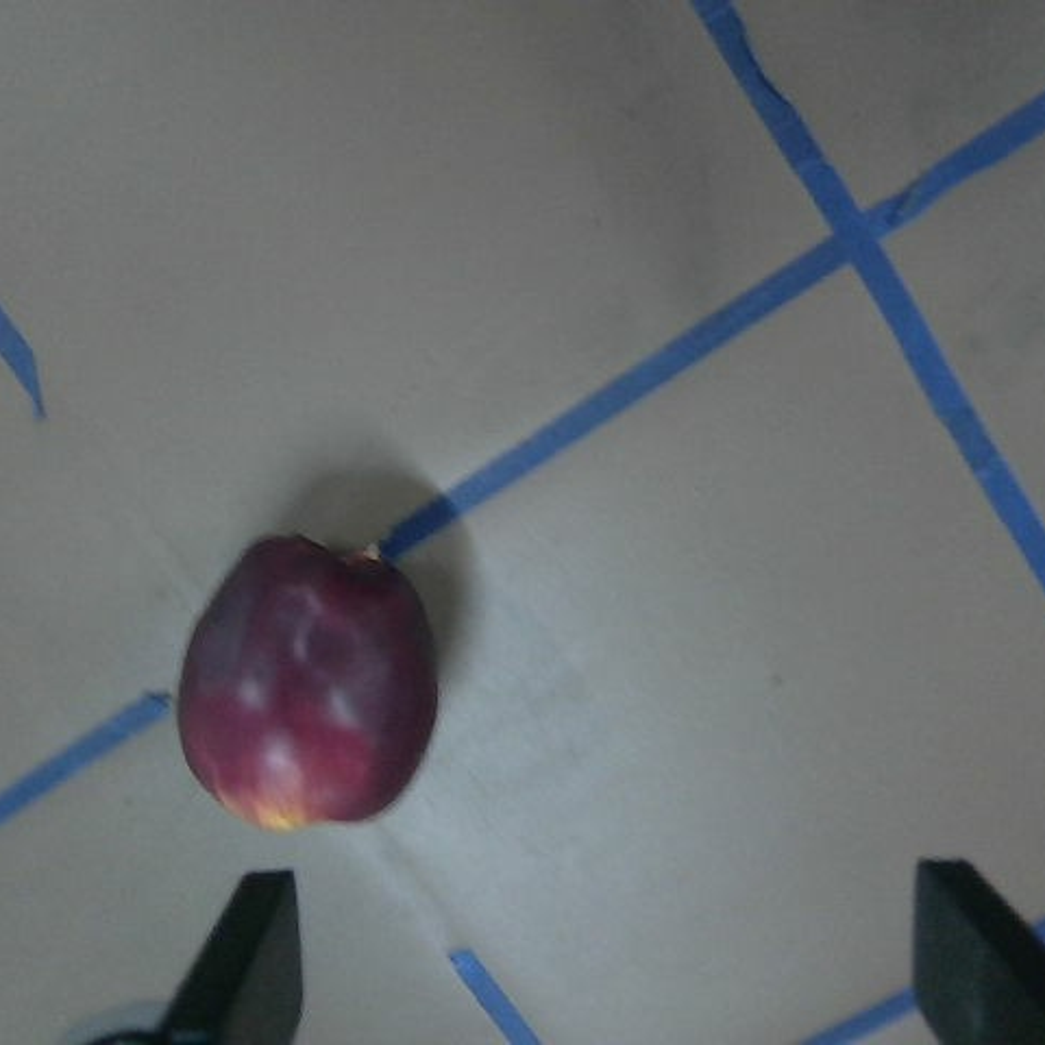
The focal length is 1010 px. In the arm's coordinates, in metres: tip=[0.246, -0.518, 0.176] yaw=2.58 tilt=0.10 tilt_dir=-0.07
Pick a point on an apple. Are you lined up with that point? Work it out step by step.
Apple: at (310, 669)
Going straight down, the gripper lands at: (609, 608)
Offset right in the image ≈ -0.084 m
Offset up in the image ≈ -0.002 m
Image right, in the arm's axes = (cos(yaw), sin(yaw)) = (cos(2.58), sin(2.58)) = (-0.846, 0.533)
Image up, in the arm's axes = (-sin(yaw), cos(yaw)) = (-0.533, -0.846)
Move = offset right * image right + offset up * image up = -0.084 * (-0.846, 0.533) + (-0.002) * (-0.533, -0.846) = (0.072, -0.043) m
Goal = tip + move = (0.246, -0.518) + (0.072, -0.043) = (0.318, -0.561) m
Distance to move = sqrt(0.072^2 + (-0.043)^2) = 0.084 m
Lined up (within 0.02 m)? 0.084 >= 0.02, so no
